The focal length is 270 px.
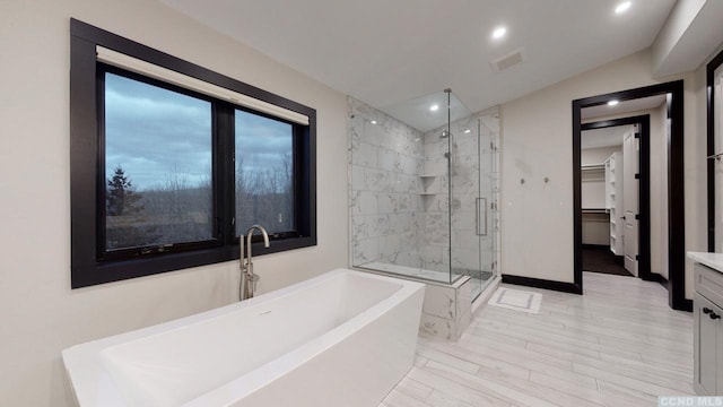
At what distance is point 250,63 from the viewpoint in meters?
2.09

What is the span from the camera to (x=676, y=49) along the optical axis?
8.10ft

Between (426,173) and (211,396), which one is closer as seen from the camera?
(211,396)

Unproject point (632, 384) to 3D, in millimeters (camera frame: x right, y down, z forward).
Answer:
(1789, 1199, 1780)

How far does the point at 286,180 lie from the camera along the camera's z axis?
2553 mm

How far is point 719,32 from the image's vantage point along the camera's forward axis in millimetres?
2193

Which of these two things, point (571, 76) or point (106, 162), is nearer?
point (106, 162)

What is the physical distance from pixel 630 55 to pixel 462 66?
7.10ft

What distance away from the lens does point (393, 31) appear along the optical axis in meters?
2.13

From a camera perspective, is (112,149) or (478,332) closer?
(112,149)

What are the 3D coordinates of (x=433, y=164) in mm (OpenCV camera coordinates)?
(1058, -575, 3971)

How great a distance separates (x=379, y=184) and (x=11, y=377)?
3.05 metres

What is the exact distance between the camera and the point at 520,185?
392 cm

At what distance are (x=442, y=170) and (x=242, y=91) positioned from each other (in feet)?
8.74

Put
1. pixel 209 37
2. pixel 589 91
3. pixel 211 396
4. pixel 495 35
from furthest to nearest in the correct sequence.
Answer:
pixel 589 91, pixel 495 35, pixel 209 37, pixel 211 396

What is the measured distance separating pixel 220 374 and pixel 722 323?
2.64 metres

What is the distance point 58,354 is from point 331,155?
2.26 metres

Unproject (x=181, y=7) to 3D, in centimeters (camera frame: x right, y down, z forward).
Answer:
(-111, -121, 167)

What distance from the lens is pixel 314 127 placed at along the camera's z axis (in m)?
2.62

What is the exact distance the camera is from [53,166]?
4.22ft

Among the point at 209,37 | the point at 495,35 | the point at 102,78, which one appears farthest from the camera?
the point at 495,35

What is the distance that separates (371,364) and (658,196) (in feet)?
15.6

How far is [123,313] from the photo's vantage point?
1.48 m
